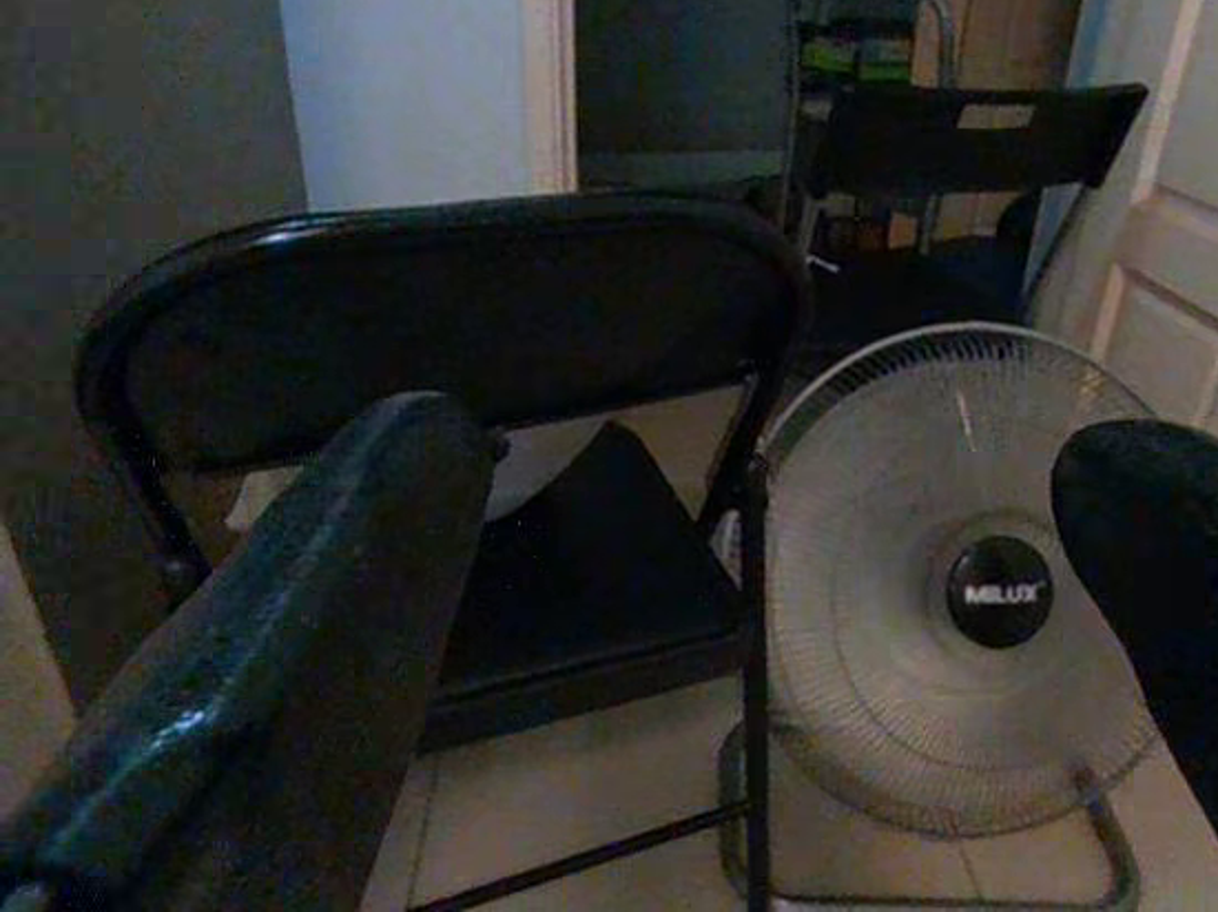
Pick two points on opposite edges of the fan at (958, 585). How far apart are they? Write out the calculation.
Physical size ~ 42.2 cm
Opposite edges: (953, 326), (964, 835)
Size in pixels = sqrt((964 - 953)**2 + (835 - 326)**2) = 509 px
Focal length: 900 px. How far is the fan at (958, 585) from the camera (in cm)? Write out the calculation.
Depth = focal length * physical size / size in pixels = 900 * 42.2 / 509 = 74.6 cm
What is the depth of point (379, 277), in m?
0.44
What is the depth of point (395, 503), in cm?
7.8
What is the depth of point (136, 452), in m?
0.48
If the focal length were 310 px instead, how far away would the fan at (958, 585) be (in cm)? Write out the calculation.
Depth = focal length * physical size / size in pixels = 310 * 42.2 / 509 = 25.7 cm
